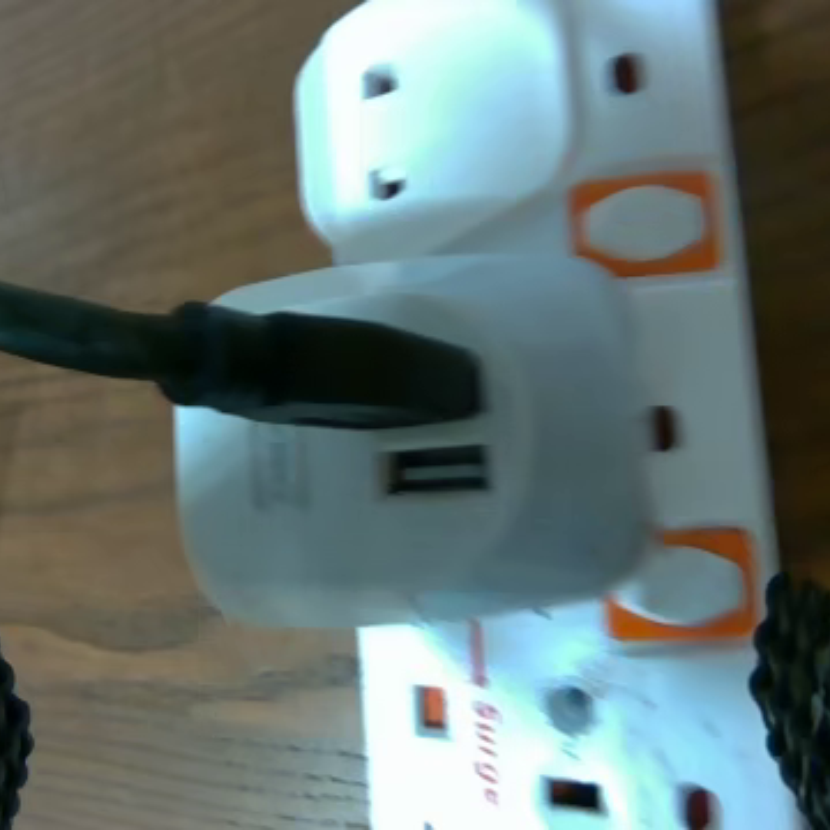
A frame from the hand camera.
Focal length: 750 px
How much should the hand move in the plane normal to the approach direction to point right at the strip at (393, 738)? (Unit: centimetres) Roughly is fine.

1 centimetre right / 3 centimetres down

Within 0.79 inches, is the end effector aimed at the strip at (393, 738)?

no

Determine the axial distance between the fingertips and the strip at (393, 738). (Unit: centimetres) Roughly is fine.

around 2 centimetres

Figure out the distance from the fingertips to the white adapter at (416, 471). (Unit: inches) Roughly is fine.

around 1 inch

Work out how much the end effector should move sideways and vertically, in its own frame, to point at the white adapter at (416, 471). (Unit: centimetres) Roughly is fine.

1 centimetre right / 3 centimetres up

